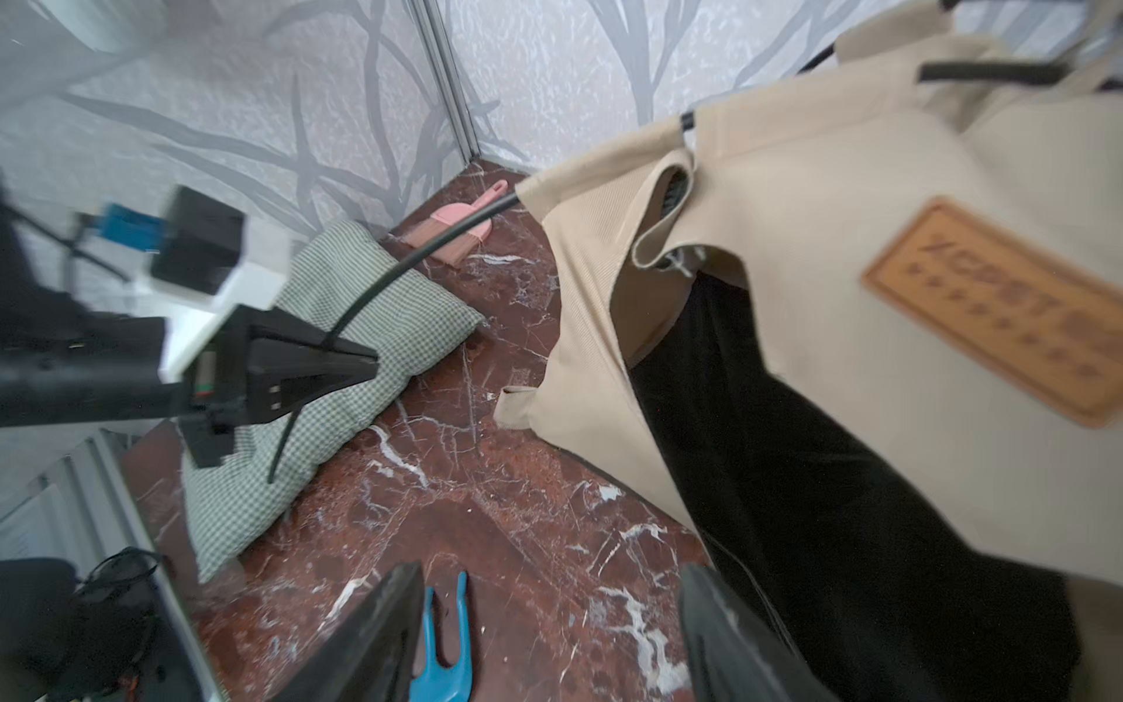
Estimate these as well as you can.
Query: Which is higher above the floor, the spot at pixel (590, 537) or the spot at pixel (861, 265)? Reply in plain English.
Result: It's the spot at pixel (861, 265).
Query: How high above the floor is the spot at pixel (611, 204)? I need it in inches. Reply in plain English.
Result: Its height is 11 in.
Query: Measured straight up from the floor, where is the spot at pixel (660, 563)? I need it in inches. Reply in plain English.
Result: Its height is 0 in.
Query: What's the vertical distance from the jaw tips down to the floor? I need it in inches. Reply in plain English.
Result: I'd estimate 11 in.
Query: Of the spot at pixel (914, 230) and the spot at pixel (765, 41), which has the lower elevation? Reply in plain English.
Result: The spot at pixel (765, 41) is lower.
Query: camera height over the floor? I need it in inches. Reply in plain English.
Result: The camera is at 16 in.
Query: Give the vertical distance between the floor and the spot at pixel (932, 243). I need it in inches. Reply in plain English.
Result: It's 12 in up.
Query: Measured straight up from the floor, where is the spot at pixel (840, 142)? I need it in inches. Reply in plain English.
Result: It's 12 in up.
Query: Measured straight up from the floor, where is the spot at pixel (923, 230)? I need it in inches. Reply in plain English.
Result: It's 12 in up.
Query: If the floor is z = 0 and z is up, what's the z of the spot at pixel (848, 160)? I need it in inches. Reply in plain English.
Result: Its height is 12 in.
